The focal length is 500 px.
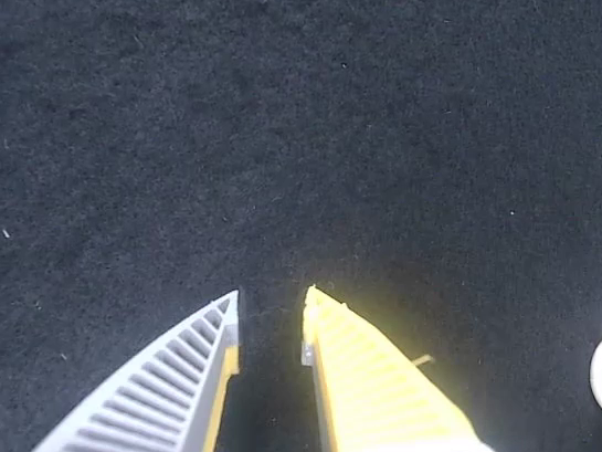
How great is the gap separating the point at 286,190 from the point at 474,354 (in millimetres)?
99

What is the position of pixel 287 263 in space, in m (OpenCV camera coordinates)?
(-0.005, 0.013, 0.180)

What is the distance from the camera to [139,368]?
0.348ft

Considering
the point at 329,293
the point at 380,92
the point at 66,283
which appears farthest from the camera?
the point at 380,92

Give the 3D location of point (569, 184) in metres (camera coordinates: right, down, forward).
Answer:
(0.122, -0.019, 0.232)

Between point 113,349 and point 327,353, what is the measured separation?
0.08 meters

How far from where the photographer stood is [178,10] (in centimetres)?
18.2

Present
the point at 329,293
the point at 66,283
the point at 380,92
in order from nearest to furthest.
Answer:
the point at 66,283 → the point at 329,293 → the point at 380,92

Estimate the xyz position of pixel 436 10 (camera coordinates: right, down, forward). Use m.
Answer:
(0.059, -0.094, 0.223)

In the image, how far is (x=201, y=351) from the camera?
116 mm

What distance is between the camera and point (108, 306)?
0.519 feet

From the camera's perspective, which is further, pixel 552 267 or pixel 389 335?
pixel 552 267

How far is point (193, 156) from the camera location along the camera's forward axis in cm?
17.5

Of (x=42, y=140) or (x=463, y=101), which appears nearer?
(x=42, y=140)

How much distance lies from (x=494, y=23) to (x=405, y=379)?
0.638 feet

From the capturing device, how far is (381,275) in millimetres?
192

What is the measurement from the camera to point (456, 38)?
0.22 meters

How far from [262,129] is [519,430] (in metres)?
0.16

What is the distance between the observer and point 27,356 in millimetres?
149

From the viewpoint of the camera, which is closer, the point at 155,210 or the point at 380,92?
the point at 155,210

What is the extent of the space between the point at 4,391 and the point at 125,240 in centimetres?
5.5

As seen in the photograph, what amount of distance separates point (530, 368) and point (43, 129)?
204 mm

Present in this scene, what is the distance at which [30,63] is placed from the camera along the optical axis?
0.534 ft
